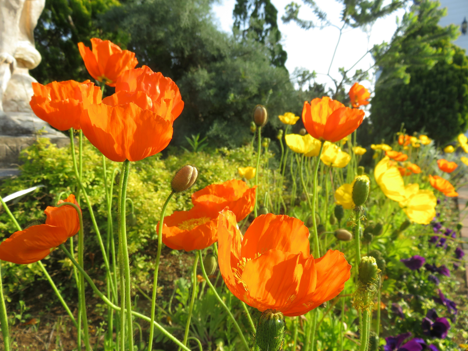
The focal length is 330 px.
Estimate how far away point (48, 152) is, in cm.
68.7
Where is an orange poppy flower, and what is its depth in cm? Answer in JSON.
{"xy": [277, 265], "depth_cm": 16.8}
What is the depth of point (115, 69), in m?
0.34
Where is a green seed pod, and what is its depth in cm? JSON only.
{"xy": [361, 190], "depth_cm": 24.4}
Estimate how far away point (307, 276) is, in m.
0.17
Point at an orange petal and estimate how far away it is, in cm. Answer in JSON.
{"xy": [275, 236], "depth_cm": 20.1}
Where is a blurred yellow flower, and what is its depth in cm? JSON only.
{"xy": [334, 156], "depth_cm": 49.3}
